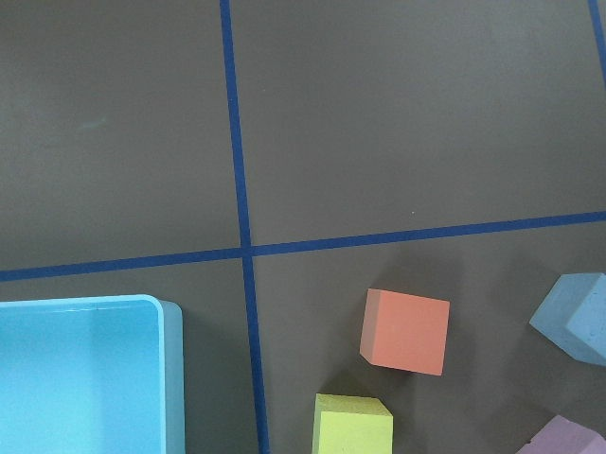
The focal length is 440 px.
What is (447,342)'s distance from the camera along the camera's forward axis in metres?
0.430

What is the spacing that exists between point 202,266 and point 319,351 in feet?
0.461

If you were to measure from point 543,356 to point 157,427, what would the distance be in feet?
1.235

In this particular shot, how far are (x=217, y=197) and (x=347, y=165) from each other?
0.442 ft

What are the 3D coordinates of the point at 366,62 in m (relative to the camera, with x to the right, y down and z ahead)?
(0.066, -0.173, 0.458)

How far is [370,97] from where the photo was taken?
1.488 feet

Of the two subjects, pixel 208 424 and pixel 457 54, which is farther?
pixel 457 54

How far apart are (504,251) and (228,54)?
34.5cm

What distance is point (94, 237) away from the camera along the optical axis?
42.7cm

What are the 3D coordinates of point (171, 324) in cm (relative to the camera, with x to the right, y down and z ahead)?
(-10.8, 8.0, 36.4)

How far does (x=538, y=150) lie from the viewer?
455 millimetres

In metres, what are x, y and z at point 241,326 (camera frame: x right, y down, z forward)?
(-0.059, 0.094, 0.423)

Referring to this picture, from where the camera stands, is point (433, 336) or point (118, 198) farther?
point (118, 198)

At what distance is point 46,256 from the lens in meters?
0.423

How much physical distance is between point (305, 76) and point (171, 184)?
0.176 metres

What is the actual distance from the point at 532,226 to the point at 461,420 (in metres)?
0.205

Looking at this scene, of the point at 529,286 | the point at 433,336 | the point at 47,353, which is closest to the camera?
the point at 433,336

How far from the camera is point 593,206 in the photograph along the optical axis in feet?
1.480

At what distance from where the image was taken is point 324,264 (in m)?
0.433

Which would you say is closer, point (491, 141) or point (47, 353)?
point (47, 353)

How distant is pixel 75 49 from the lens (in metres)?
0.447

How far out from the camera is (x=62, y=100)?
44.0cm

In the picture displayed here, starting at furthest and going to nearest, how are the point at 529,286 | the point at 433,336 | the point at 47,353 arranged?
the point at 529,286
the point at 47,353
the point at 433,336
